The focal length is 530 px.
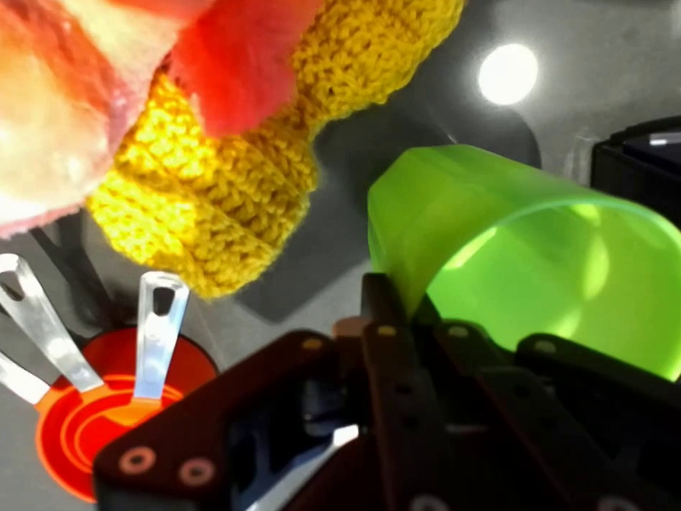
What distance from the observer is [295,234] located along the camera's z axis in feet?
0.893

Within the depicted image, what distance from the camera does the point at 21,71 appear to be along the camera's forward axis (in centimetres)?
10.9

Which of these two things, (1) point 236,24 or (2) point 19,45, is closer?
(2) point 19,45

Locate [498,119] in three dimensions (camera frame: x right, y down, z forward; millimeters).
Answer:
(75, -65, 260)

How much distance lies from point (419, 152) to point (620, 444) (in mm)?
148

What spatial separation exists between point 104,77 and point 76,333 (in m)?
0.190

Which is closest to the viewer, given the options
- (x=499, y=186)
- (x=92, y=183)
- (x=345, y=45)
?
(x=92, y=183)

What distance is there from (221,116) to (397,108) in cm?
11.4

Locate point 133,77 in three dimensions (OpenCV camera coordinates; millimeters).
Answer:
(-58, -50, 145)

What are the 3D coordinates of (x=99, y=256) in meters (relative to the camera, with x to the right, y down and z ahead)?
(-0.123, 0.000, 0.261)

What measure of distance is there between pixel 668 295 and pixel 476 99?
0.130 m

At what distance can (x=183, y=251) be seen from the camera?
0.200 m

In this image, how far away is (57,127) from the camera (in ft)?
0.386

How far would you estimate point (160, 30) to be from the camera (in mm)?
138

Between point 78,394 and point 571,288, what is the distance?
0.704ft

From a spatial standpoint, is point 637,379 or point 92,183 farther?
point 92,183

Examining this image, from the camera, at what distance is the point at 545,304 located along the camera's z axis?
0.209 meters

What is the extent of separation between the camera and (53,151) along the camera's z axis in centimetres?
12.0

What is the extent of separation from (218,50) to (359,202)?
134 millimetres

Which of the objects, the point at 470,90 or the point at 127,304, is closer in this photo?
the point at 470,90

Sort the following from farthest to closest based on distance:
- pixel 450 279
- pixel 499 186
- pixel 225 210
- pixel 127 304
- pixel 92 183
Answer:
pixel 127 304, pixel 450 279, pixel 225 210, pixel 499 186, pixel 92 183

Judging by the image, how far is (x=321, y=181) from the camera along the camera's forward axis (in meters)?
0.263

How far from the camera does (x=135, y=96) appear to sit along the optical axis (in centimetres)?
14.9
